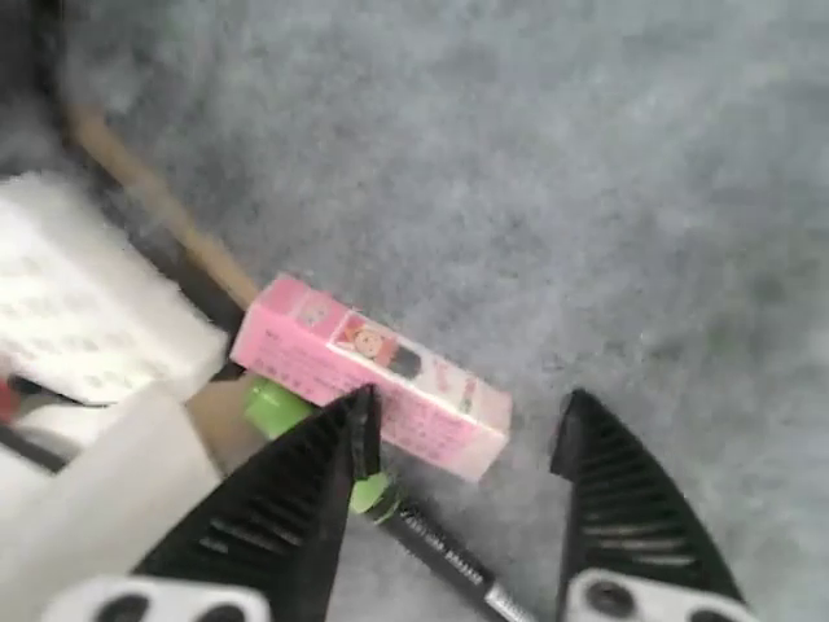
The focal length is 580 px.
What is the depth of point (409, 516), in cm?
14.7
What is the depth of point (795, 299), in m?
0.10
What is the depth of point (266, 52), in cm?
10.4
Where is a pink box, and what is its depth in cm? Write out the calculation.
Position in the image: (301, 340)
Edge pixels: (249, 311), (504, 444)
Size in pixels = sqrt((504 - 249)^2 + (444 - 311)^2) = 288 px
Actual size: about 5.9 cm
Distance from the camera = focal length * actual size / size in pixels = 580 * 5.9 / 288 = 11.9 cm
